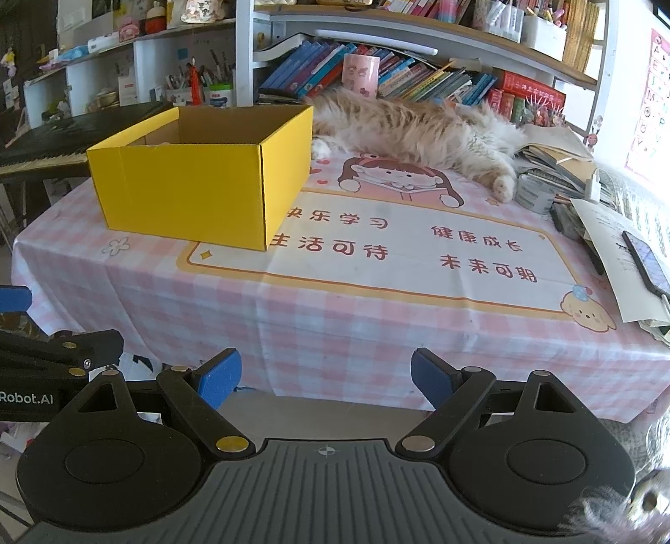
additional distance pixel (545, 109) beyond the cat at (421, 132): 8.2 centimeters
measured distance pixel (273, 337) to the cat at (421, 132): 46.4 centimeters
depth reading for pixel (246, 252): 32.8 centimeters
